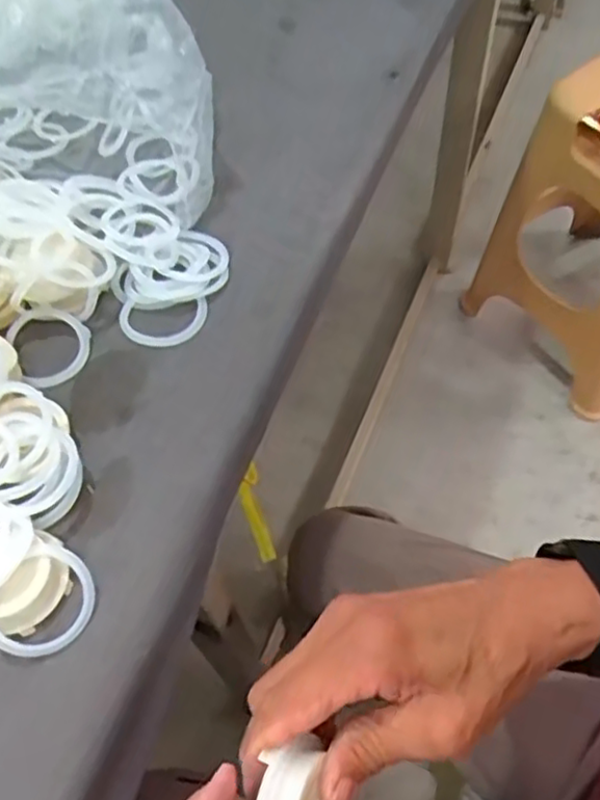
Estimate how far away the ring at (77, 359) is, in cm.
47.4
